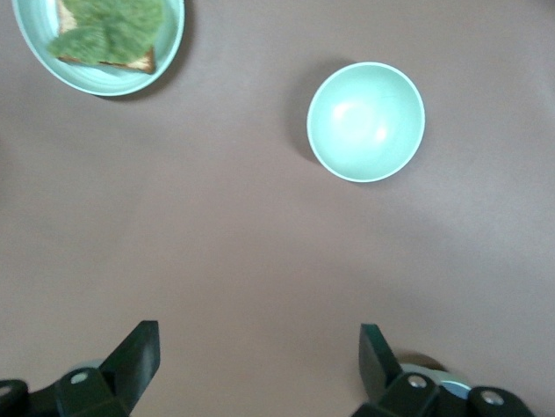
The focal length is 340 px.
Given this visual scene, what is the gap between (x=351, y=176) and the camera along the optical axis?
415mm

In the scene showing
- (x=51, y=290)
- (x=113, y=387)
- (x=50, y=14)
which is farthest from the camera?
(x=51, y=290)

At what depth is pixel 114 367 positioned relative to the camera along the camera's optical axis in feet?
0.378

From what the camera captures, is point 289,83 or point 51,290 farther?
point 51,290

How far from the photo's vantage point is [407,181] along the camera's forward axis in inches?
18.21

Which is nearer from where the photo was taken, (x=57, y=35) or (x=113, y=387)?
(x=113, y=387)

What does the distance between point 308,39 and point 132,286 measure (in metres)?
0.425

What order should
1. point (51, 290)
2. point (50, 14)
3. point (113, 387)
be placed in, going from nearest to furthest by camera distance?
1. point (113, 387)
2. point (50, 14)
3. point (51, 290)

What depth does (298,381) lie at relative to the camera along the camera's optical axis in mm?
540

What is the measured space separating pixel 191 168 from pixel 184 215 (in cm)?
6.7

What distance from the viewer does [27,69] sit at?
0.445 metres

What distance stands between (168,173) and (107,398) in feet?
1.333

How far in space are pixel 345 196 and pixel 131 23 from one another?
1.114 ft

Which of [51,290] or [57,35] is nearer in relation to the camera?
[57,35]

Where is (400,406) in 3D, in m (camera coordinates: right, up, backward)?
(0.033, -0.053, -0.090)

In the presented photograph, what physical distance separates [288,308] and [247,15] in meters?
0.403

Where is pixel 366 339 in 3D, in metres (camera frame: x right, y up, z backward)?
(0.036, -0.052, -0.135)

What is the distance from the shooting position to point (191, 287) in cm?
50.7

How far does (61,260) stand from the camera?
0.505 metres

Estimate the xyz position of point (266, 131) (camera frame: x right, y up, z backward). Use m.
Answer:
(-0.014, 0.102, -0.453)

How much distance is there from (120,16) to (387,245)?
44.8cm

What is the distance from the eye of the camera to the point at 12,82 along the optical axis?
0.448 metres

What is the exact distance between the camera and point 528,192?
46.0 centimetres
